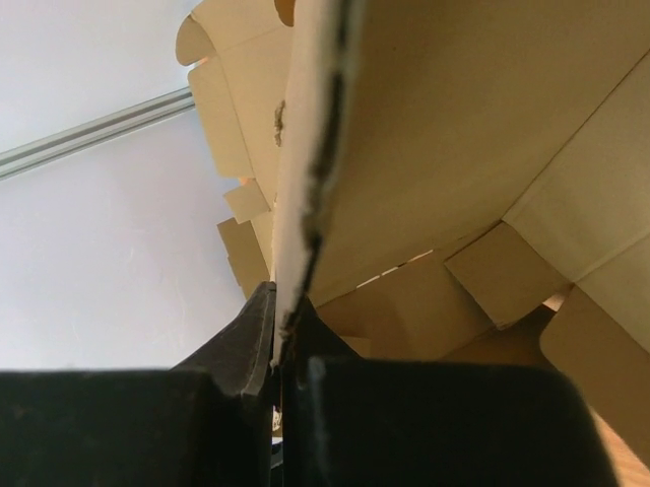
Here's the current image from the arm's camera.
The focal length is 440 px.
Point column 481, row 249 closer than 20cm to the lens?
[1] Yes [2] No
[2] No
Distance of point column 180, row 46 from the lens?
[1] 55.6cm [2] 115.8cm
[1] 55.6cm
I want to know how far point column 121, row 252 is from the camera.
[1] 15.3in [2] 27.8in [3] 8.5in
[2] 27.8in
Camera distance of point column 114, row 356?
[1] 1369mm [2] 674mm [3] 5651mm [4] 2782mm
[2] 674mm
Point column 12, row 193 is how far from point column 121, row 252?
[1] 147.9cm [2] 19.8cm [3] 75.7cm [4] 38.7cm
[2] 19.8cm
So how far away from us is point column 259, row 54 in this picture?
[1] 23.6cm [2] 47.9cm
[2] 47.9cm
